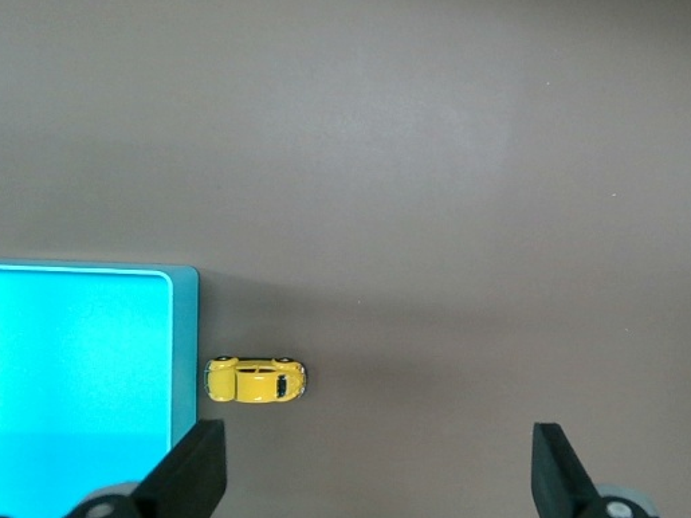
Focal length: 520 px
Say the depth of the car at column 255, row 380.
About 578 millimeters.
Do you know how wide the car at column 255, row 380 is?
Close to 49 millimeters.
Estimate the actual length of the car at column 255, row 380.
About 114 millimeters, I think.
